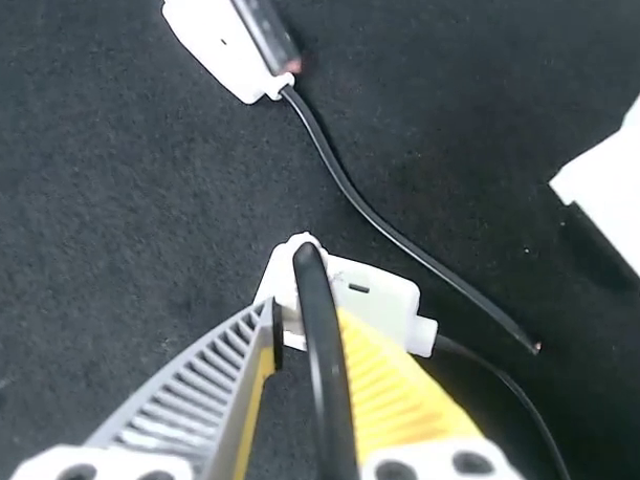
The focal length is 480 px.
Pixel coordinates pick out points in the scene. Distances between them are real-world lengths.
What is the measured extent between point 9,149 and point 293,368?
0.489 feet

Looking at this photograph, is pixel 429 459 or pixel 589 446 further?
pixel 589 446

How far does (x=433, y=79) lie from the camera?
0.596 ft

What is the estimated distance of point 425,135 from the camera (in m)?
0.176

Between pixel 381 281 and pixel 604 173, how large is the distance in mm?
62

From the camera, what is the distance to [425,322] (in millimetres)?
143

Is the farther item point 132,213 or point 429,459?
point 132,213

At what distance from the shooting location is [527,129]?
0.567 feet

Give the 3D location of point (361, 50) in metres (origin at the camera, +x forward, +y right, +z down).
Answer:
(0.188, 0.016, -0.074)

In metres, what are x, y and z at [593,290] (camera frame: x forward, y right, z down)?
(0.158, 0.089, 0.016)

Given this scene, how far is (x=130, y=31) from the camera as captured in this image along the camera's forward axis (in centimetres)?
20.3

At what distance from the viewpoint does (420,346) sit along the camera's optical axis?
0.143 metres

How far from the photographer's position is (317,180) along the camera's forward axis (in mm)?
177

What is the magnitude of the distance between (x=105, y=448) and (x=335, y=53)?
6.32 inches

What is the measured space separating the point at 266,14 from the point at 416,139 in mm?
73

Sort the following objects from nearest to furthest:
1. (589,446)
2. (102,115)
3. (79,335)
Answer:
1. (589,446)
2. (79,335)
3. (102,115)

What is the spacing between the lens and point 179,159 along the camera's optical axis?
0.186 metres
